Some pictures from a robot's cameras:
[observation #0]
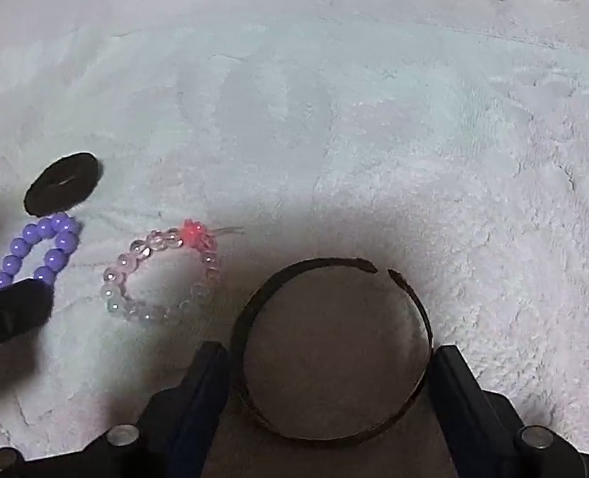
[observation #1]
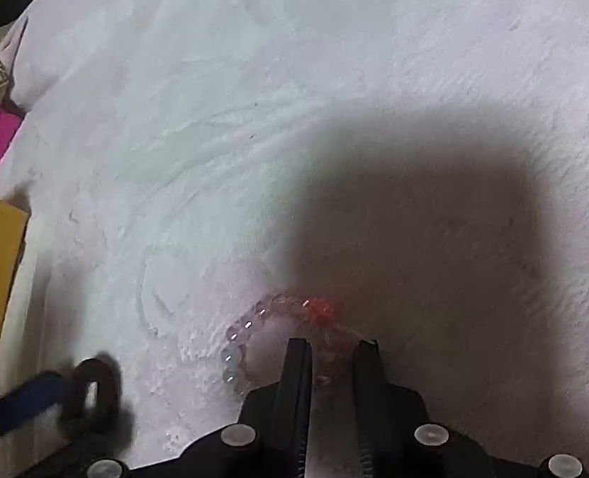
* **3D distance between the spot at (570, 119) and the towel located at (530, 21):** 5.1 centimetres
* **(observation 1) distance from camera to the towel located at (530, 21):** 14.0 centimetres
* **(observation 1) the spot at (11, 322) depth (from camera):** 29.2 centimetres
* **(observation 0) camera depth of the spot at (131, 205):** 19.1 centimetres
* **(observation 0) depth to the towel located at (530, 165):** 16.1 centimetres
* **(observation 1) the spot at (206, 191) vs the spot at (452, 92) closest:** The spot at (452, 92)
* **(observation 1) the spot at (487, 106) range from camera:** 13.8 centimetres
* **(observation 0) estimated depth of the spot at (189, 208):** 18.1 centimetres
